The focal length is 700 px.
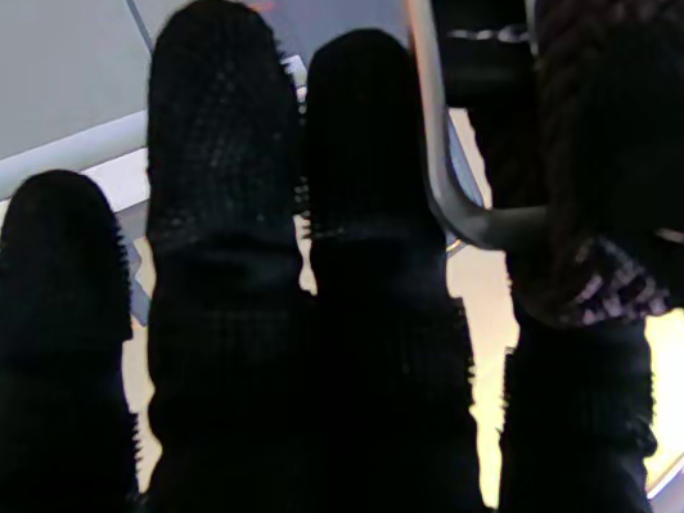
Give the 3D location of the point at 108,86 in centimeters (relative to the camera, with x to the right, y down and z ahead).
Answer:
(-12.2, -8.9, 37.1)

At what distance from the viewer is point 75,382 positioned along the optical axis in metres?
0.111

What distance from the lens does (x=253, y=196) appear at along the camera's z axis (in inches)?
3.57

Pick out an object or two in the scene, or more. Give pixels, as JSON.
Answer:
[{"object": "metal buckle", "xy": [462, 90]}]

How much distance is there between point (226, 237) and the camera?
0.090m

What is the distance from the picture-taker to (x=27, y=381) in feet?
0.363

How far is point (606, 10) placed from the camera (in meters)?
0.096

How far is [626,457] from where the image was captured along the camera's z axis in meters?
0.111

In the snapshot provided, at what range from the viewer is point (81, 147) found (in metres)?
0.363

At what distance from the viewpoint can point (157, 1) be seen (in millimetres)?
386

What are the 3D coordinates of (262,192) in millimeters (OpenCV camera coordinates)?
(-10, -8, 91)
